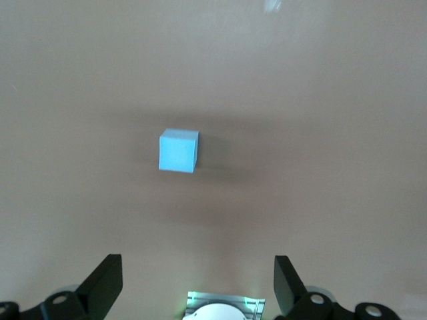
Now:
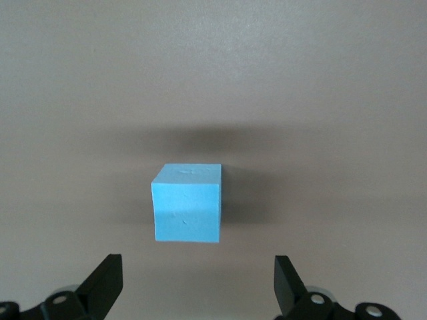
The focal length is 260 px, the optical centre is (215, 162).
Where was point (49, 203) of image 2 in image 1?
[95, 146]
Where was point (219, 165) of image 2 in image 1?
[197, 132]
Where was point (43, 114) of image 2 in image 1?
[99, 93]
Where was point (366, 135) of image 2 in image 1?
[279, 121]
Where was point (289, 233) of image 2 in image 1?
[235, 175]
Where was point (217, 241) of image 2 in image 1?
[191, 171]
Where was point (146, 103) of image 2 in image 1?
[159, 93]
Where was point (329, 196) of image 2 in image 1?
[259, 154]
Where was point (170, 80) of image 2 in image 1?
[173, 81]
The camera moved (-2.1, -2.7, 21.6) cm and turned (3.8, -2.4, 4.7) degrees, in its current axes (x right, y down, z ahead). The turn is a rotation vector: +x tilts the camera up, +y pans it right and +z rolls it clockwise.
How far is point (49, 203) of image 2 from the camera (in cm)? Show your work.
Match in image 1: (95, 146)
Lens distortion: small
Corrected for the turn = (95, 146) rotated by (-3.8, 2.4, -4.7) degrees = (108, 173)
Disparity in x = 108 - 49 = 59 px
Pixels from centre = 108 - 215 = -107 px
Depth = (focal length * move right - pixels from centre * move ahead) / disparity = (260 * (-2.1) - (-107) * 21.6) / 59 = (-546 - (-2311.2)) / 59 = 1765.2 / 59 = 29.9 cm
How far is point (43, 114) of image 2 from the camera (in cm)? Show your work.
Match in image 1: (99, 93)
Lens distortion: small
Corrected for the turn = (99, 93) rotated by (-3.8, 2.4, -4.7) degrees = (109, 121)
Disparity in x = 109 - 43 = 66 px
Pixels from centre = 109 - 215 = -106 px
Depth = (focal length * move right - pixels from centre * move ahead) / disparity = (260 * (-2.1) - (-106) * 21.6) / 66 = (-546 - (-2289.6)) / 66 = 1743.6 / 66 = 26.4 cm
